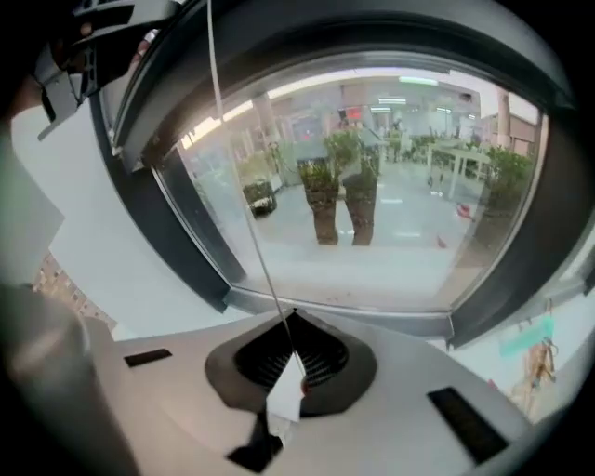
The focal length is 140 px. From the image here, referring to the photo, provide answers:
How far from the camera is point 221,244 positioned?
0.492 metres

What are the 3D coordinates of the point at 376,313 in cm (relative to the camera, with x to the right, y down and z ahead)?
(24.7, 23.3, 37.5)

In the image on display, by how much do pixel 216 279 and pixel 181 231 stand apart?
21.8 cm

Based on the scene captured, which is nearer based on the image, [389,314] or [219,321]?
[389,314]

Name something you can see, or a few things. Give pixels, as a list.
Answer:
- cord [246,215]
- white tag [286,391]

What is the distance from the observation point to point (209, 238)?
0.449 meters

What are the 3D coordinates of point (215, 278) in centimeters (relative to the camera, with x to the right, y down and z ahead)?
(-31.4, 14.9, 48.1)

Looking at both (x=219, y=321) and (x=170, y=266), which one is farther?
(x=219, y=321)

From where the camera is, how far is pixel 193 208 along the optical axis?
39.0cm

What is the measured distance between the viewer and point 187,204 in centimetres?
37.1

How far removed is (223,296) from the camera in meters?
0.515

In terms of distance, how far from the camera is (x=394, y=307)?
37.6cm

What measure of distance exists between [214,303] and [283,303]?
0.914 ft

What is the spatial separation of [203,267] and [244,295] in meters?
0.197

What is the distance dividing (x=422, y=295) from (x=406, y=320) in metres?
0.117

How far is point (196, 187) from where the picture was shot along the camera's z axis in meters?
0.384

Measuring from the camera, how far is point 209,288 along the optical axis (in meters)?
0.462
